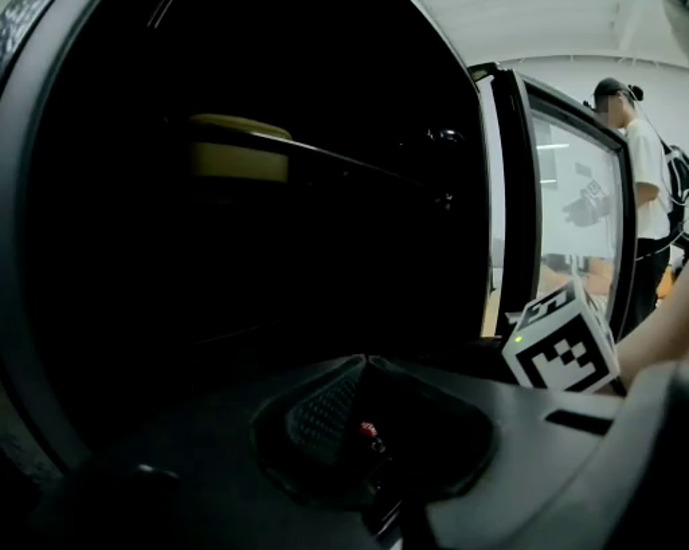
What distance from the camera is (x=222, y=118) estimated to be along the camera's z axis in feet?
0.407

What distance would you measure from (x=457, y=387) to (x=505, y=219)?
0.250 metres

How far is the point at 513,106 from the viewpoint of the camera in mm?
151

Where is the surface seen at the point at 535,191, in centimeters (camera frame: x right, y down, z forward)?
(21.9, -9.4, 16.3)

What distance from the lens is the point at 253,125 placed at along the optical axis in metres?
0.141

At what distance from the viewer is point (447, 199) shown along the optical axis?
0.778 feet

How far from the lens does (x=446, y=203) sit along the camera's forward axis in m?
0.241

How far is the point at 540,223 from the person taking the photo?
17.1 centimetres

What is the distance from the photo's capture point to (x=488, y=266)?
228mm

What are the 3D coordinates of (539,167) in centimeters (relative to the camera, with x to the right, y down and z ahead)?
(23.4, -12.8, 16.0)

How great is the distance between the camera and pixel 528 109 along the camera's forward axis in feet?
0.470

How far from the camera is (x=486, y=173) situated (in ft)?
0.658

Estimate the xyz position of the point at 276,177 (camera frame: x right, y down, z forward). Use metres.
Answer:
(-0.065, -0.089, 0.171)
